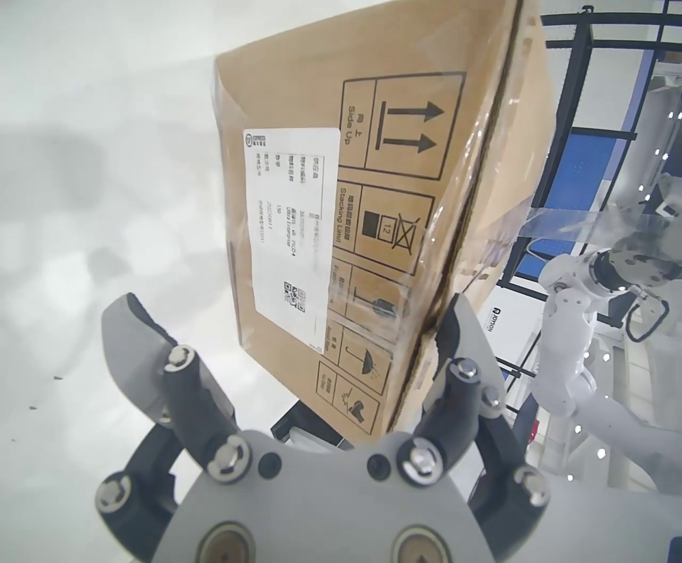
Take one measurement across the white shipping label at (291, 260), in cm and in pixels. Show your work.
Physical span ~ 12.4 cm
Edges: (291, 128), (291, 335)
Span in the image = 335 - 128 = 207 px
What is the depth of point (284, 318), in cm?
17.8
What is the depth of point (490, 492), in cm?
6.5
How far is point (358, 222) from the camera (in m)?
0.114
